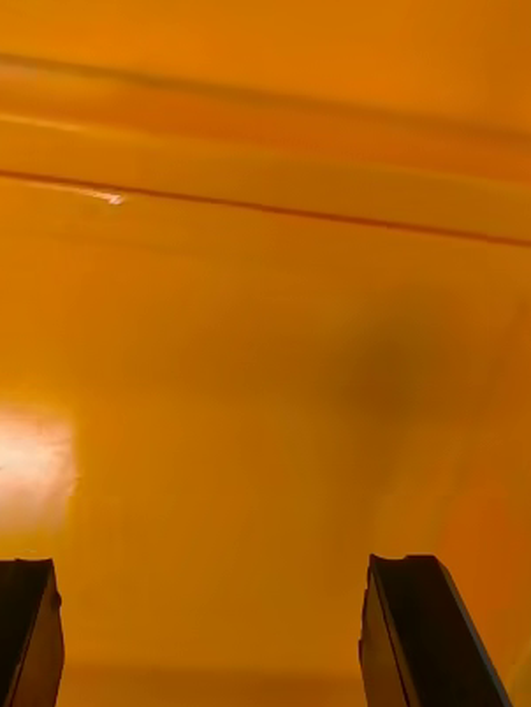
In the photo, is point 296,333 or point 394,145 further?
point 296,333

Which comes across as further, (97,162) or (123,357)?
(123,357)

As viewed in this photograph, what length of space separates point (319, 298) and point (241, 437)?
0.067 meters

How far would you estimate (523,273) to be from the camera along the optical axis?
0.192 metres

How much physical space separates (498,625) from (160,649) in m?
0.151

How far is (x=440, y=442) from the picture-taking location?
29.8 centimetres

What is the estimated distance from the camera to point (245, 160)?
0.168 metres

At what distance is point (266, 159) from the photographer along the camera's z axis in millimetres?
169

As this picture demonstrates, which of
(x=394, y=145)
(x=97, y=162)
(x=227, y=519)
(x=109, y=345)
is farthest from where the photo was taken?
(x=227, y=519)

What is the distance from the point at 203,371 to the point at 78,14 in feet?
0.445

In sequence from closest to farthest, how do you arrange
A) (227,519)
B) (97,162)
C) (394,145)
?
(97,162)
(394,145)
(227,519)

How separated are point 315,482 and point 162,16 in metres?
0.193

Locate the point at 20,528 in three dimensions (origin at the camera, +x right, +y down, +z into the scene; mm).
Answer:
(-103, 73, 294)

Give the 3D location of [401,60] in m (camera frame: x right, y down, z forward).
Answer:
(0.046, -0.097, 0.222)

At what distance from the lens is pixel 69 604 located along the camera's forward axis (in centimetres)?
31.8

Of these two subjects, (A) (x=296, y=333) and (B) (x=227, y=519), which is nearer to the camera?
(A) (x=296, y=333)

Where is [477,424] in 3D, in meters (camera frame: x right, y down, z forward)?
(0.086, 0.028, 0.296)

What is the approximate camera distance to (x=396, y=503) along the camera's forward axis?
0.311m

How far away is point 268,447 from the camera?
0.289 meters

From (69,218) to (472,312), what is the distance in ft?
0.537

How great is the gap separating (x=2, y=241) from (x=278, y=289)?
0.329 ft

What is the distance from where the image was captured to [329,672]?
1.176 ft

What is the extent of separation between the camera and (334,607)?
337 mm
